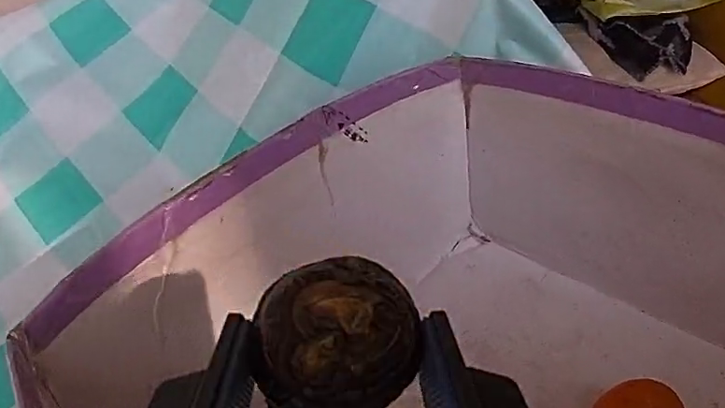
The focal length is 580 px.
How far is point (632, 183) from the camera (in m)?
0.24
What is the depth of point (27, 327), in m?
0.16
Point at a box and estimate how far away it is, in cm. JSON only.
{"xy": [698, 126], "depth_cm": 20.9}
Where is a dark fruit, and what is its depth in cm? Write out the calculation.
Location: (338, 343)
Opposite edges: (259, 347), (422, 338)
Apparent span = √((422 − 259)² + (347 − 338)²) = 163 px
True span ≈ 3.2 cm
Distance = focal length × true span ÷ apparent span = 580 × 3.2 ÷ 163 = 11.4 cm
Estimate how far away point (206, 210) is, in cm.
21.6
